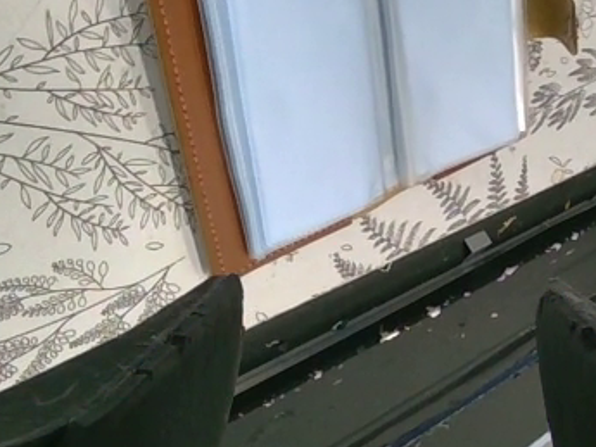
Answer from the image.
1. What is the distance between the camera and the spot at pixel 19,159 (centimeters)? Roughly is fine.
It's about 22 cm away.
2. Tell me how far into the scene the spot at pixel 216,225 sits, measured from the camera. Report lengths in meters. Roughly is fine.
It's roughly 0.25 m from the lens.
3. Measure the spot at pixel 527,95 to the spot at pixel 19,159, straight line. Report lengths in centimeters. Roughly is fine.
~19 cm
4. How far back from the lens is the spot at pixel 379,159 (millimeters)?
Somewhere near 275 mm.
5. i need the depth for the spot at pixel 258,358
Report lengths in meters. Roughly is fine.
0.29 m from the camera.
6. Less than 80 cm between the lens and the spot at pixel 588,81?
Yes
